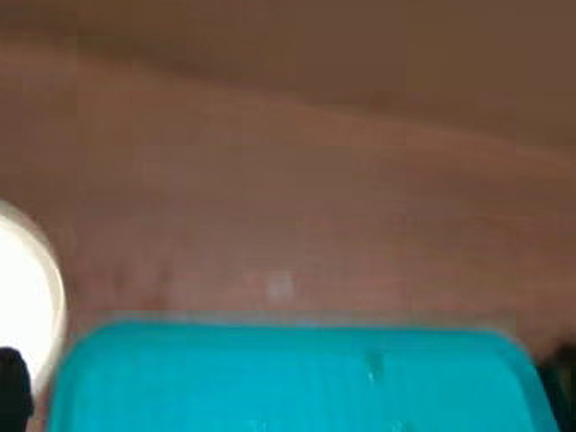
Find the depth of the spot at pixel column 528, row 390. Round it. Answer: 51 cm
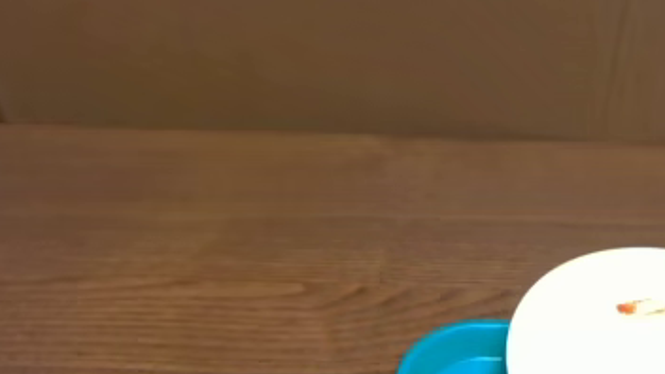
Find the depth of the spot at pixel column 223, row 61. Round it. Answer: 62 cm
